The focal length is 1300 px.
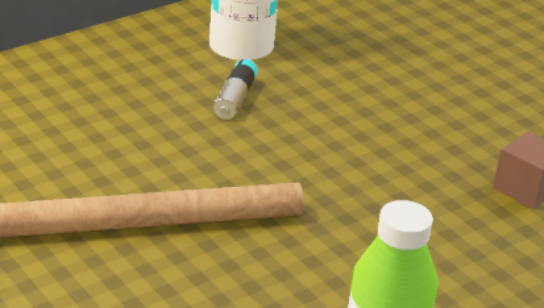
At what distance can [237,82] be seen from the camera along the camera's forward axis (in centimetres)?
112.1

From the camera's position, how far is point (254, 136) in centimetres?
109.2

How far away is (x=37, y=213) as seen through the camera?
3.102 feet

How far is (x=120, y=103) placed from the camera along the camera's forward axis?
1.118m

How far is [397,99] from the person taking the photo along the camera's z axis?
1156 millimetres

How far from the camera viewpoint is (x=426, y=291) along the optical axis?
30.51 inches

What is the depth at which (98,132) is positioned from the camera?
3.541ft
